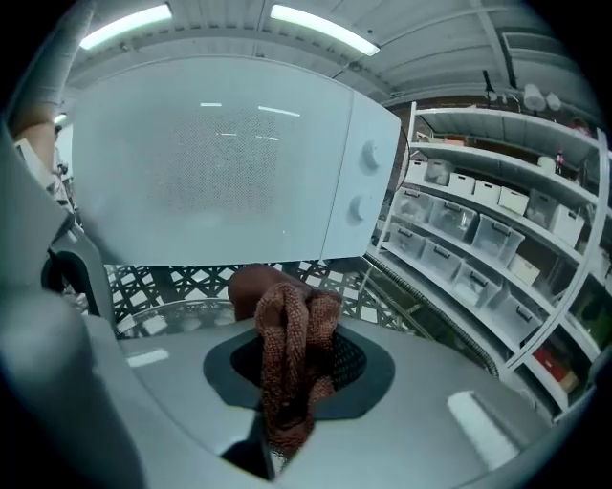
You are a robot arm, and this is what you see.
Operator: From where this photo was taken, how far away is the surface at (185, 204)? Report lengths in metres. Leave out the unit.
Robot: 0.122
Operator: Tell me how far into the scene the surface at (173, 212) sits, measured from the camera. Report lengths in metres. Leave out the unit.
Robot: 0.120
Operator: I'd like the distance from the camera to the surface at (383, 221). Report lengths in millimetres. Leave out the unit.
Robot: 1895
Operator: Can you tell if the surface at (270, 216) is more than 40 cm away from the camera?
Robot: No.
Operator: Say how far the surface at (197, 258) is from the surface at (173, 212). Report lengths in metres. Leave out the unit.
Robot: 0.060
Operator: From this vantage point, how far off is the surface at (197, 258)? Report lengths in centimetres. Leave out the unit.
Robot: 15.0
